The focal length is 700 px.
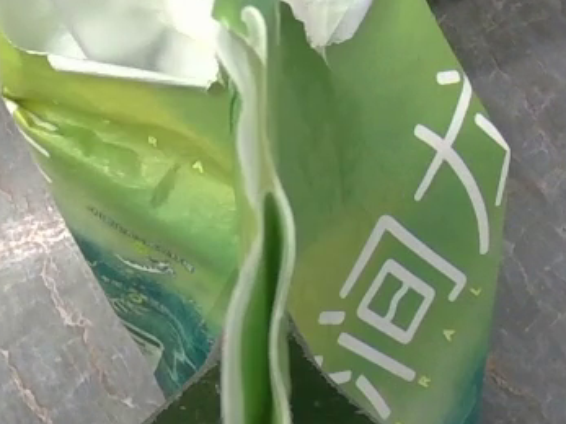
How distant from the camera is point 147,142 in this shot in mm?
174

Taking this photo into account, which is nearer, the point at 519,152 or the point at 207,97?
the point at 207,97

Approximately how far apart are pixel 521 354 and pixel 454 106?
22.5cm

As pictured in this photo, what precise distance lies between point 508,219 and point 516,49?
10.1cm

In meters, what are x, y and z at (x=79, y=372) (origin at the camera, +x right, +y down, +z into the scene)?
(-0.104, 0.082, 0.353)

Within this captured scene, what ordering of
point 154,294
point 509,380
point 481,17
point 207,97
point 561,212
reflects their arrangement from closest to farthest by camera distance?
point 207,97 → point 154,294 → point 509,380 → point 561,212 → point 481,17

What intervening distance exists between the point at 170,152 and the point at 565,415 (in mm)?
270

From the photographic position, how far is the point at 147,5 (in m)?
0.165

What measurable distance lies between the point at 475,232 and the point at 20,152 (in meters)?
0.283

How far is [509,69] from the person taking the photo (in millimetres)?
402

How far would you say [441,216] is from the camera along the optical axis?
175 millimetres

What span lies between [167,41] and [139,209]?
43mm

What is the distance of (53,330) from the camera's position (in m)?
0.359

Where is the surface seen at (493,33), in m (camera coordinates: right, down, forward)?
(0.120, -0.102, 0.408)

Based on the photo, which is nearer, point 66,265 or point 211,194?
point 211,194

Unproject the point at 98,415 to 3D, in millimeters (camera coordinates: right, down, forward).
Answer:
(-93, 102, 347)

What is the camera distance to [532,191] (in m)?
0.382

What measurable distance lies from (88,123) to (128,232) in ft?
0.100

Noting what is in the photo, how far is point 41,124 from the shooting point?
0.175 m

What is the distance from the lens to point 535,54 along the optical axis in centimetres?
40.5

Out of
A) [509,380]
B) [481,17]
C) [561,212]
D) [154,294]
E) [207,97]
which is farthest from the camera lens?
[481,17]

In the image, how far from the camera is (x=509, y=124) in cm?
39.2

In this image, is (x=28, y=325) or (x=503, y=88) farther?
(x=503, y=88)
